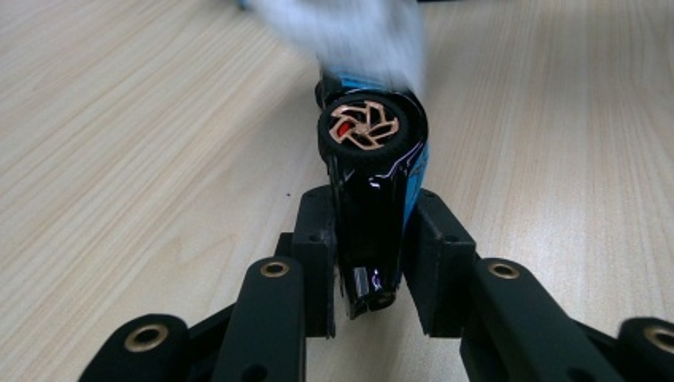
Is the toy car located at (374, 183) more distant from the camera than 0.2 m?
No
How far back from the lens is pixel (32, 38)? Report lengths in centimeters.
26.3 cm
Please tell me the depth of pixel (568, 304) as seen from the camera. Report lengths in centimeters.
11.6 cm
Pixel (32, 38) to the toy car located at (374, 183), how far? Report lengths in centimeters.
32.7 cm
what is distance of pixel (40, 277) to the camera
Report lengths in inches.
5.5 in
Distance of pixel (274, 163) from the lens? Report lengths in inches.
6.5 in
